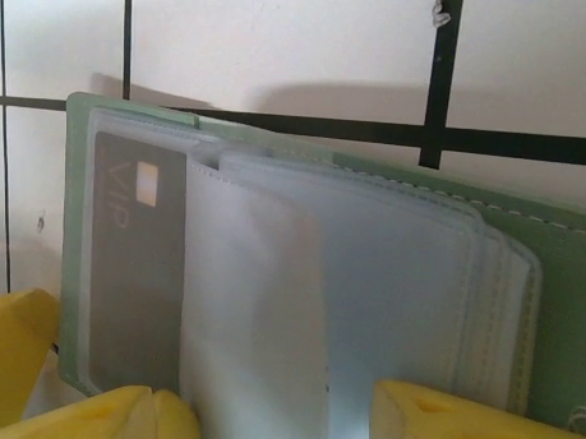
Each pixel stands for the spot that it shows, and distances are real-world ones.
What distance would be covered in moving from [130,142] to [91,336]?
65 mm

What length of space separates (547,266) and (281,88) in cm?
6.4

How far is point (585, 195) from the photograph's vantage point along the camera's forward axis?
78 millimetres

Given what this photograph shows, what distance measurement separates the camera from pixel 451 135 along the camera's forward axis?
3.52 inches

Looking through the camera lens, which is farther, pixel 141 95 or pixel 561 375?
pixel 141 95

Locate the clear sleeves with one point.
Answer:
(353, 282)

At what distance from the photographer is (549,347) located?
0.08 m

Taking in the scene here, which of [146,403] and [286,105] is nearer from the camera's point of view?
[146,403]

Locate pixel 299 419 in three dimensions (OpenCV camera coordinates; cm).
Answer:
(0.1, 4.1, 10.2)

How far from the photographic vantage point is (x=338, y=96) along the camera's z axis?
0.10 m

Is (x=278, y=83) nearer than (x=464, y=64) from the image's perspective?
No

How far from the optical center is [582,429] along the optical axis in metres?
0.08

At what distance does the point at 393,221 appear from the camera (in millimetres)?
88

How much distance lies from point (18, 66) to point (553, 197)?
204 millimetres

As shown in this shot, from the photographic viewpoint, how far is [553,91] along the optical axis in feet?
0.26

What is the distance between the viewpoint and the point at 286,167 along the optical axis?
10.2 cm

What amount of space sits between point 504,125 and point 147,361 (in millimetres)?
107

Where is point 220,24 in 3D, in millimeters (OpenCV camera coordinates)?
(-18, -48, 123)
